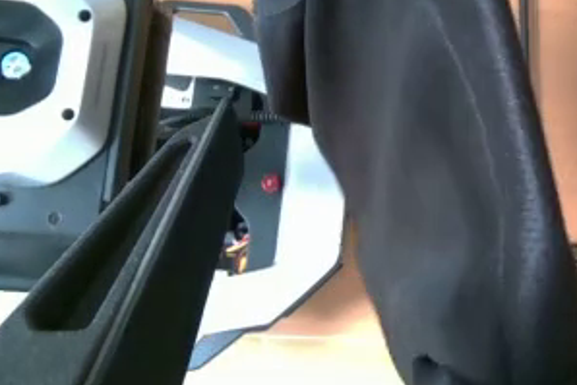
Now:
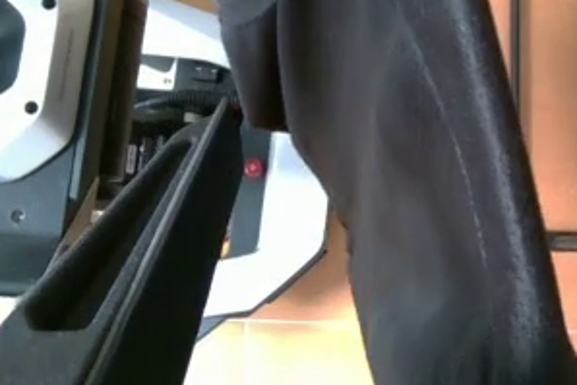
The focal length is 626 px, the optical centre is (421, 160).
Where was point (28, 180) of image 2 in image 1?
[64, 184]
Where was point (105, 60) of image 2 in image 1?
[136, 70]
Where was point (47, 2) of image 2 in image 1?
[83, 15]
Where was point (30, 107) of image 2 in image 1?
[66, 114]
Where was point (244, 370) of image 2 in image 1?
out of view
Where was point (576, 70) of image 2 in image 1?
out of view
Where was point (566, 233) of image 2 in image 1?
out of view
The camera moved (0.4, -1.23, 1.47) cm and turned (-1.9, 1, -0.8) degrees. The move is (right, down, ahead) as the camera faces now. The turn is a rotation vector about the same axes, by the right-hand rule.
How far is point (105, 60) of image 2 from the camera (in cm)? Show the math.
In image 1: (136, 70)
Lens distortion: small
Without the rotation = (136, 70) rotated by (1.9, -1, 0.8) degrees = (123, 44)
Shift in x = 123 - 105 = 18 px
Pixels from centre = 123 - 421 = -298 px
Depth = (focal length * move right - pixels from centre * move ahead) / shift = (626 * 0.4 - (-298) * 1.47) / 18 = (250.4 - (-438.06)) / 18 = 688.46 / 18 = 38.2 cm
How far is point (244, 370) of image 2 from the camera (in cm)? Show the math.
In image 1: out of view, so can't triangulate
Depth by eye ≈ 119.6 cm
